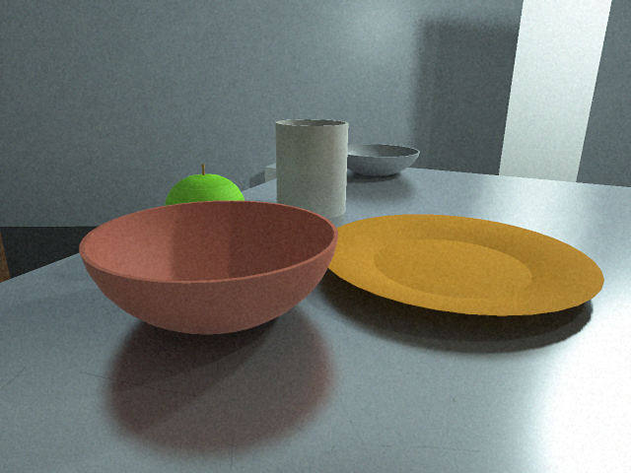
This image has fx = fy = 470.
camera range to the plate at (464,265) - 42.0 cm
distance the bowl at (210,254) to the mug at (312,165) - 19.2 cm
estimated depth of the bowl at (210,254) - 40.0 cm
